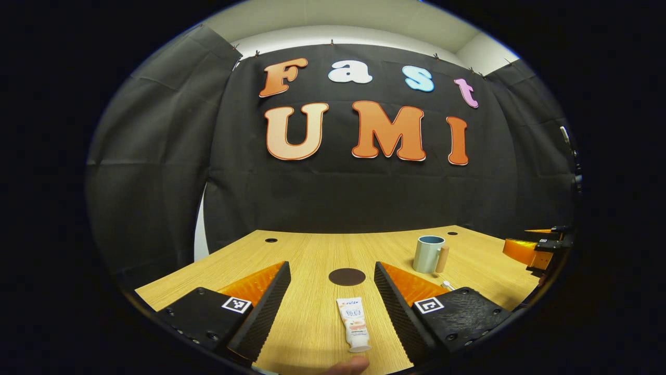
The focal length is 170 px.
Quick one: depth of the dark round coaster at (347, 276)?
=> 39.5 centimeters
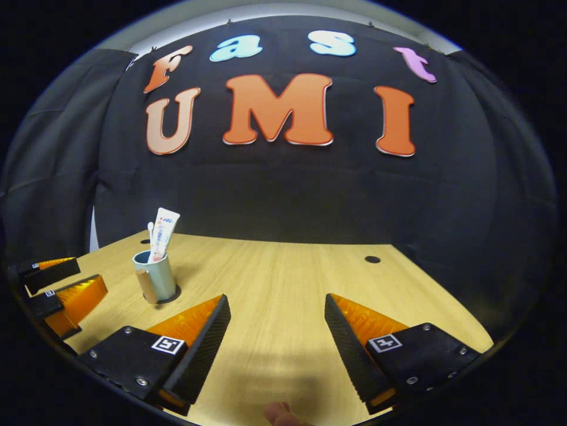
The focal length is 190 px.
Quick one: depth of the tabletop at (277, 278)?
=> 43.5 centimeters
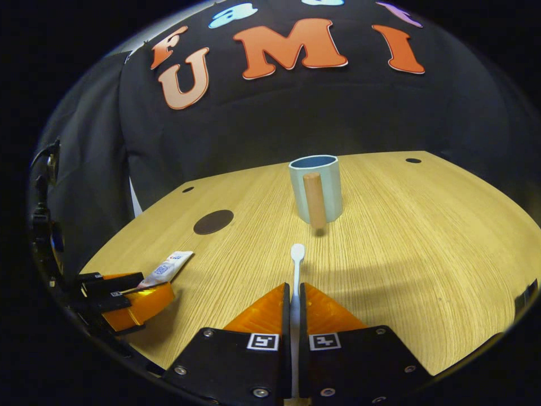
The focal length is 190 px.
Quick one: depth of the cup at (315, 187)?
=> 20.8 centimeters
